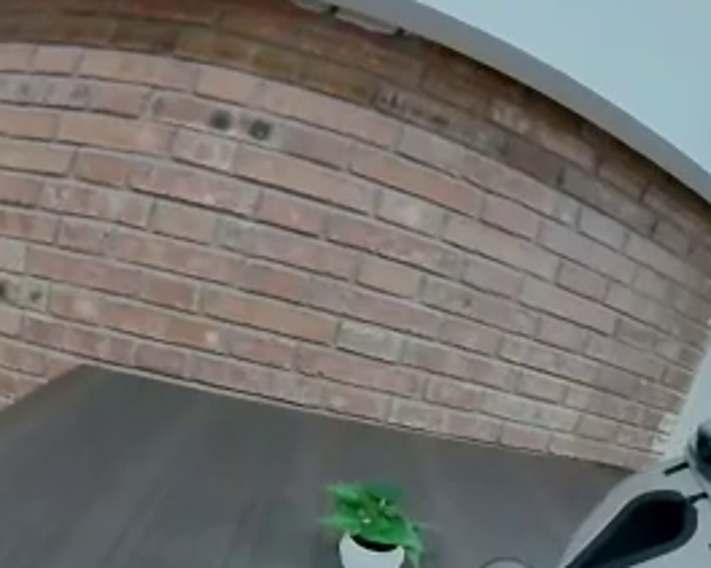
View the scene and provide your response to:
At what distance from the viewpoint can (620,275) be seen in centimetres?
75.1

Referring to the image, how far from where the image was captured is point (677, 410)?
760 millimetres

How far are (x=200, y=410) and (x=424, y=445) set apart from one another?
0.39m

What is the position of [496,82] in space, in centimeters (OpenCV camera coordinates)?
(23.1, -38.7, 73.6)

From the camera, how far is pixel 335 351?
0.77 metres

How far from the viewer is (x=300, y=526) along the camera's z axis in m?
0.41

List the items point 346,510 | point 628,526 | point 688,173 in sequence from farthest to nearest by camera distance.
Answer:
point 688,173, point 346,510, point 628,526

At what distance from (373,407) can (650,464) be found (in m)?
0.73

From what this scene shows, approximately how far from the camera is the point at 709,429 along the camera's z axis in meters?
0.14

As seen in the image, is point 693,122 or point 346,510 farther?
point 693,122

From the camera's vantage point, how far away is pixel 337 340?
77.0cm

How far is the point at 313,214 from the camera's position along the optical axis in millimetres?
761

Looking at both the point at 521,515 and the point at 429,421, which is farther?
the point at 429,421

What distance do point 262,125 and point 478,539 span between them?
739mm

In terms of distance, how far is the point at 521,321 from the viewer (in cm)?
76.1

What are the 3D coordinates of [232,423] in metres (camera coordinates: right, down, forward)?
(-0.204, 0.210, 0.654)

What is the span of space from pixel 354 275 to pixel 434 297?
0.15m

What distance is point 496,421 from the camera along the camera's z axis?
2.529 feet

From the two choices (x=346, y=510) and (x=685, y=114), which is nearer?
(x=346, y=510)

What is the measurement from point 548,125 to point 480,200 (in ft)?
0.67

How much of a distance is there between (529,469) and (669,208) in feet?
2.16

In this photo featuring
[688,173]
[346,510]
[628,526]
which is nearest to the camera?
[628,526]

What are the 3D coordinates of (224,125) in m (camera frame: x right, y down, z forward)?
(-0.231, -0.275, 0.759)
